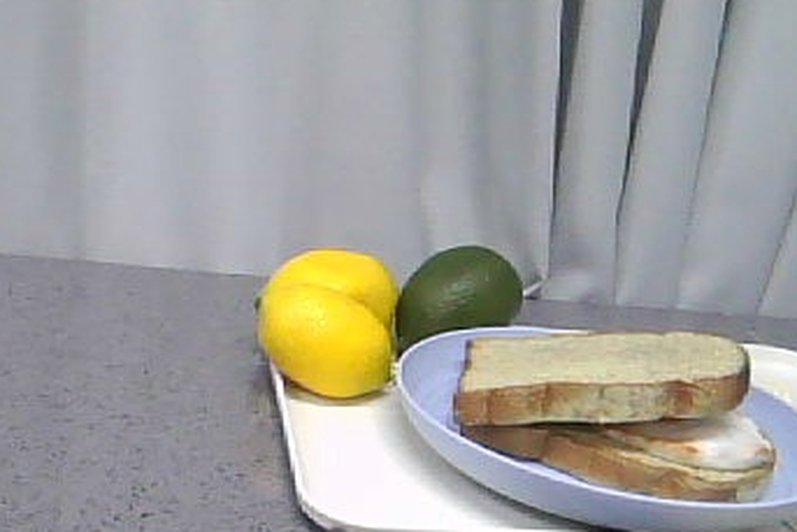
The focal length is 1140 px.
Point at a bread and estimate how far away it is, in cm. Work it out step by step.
Pixel: (600, 375)
Edges: (460, 380), (748, 374)
Apparent size = √((748 − 460)² + (380 − 374)²) = 288 px
Real size ≈ 13.6 cm
Distance = focal length × real size / apparent size = 1140 × 13.6 / 288 = 53.8 cm
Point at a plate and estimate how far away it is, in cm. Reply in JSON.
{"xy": [431, 368], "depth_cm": 63.2}
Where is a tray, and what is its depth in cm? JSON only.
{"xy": [368, 479], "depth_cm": 55.9}
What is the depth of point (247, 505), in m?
0.52
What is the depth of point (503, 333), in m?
0.68
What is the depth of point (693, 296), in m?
0.88
